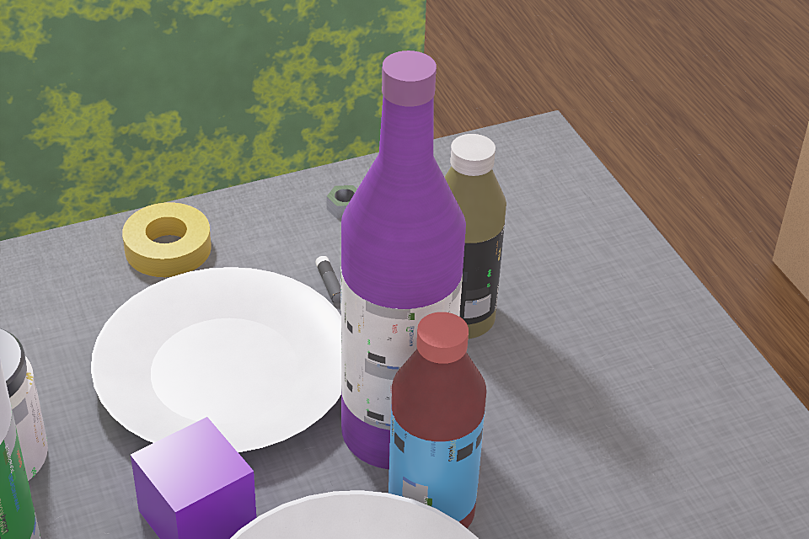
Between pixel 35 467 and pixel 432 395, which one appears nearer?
pixel 432 395

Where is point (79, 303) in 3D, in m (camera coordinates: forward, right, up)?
(1.102, -0.244, -0.026)

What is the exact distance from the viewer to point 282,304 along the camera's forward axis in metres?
1.091

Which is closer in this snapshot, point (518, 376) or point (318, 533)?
point (318, 533)

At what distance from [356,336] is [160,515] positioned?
16.6cm

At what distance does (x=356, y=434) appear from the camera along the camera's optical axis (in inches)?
38.75

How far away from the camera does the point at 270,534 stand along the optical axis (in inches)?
35.60

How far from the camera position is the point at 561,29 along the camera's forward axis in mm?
2903

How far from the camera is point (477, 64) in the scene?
9.196ft

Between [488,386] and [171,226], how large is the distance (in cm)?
29.1

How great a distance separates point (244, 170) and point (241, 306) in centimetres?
54.2

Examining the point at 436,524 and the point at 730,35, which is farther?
the point at 730,35

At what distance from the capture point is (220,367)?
105.2cm

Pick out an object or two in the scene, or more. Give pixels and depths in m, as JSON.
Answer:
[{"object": "battery", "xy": [329, 278], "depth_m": 1.116}, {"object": "bottle", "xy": [395, 255], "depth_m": 0.865}]

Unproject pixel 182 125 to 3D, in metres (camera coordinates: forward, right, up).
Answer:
(1.543, -0.233, 0.151)

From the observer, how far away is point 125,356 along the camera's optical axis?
3.434 ft

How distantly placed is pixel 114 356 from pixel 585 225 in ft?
1.287

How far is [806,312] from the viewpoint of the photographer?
231.7cm
